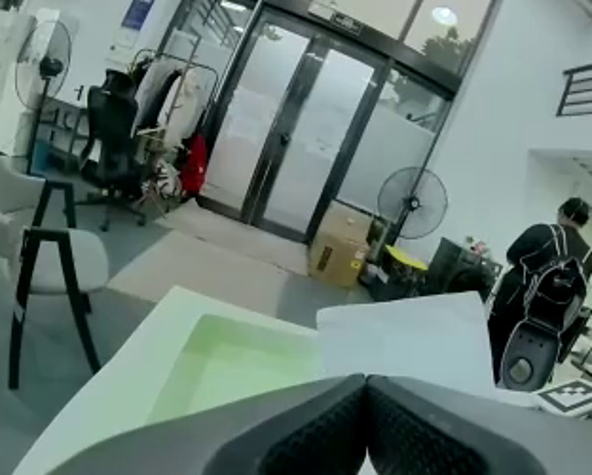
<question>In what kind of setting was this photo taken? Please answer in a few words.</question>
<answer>An indoor office or workspace</answer>
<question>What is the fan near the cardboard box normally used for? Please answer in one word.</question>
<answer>Cooling</answer>
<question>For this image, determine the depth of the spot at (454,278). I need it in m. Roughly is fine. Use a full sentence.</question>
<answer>The camera depth at the spot at (454,278) is 2.6 m.</answer>
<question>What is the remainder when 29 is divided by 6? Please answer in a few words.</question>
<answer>The remainder is five</answer>
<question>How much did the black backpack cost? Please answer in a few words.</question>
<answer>The photo cannot show that</answer>
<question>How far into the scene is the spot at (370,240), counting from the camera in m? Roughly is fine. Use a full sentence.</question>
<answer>The spot at (370,240) has a depth from the camera of 3.4 m.</answer>
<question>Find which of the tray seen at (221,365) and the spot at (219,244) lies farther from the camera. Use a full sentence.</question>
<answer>Of the tray seen at (221,365) and the spot at (219,244), the camera is farther from the spot at (219,244).</answer>
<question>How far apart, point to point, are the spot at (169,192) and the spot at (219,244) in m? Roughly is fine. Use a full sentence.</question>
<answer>Going straight from the spot at (169,192) to the spot at (219,244) covers 0.8 m.</answer>
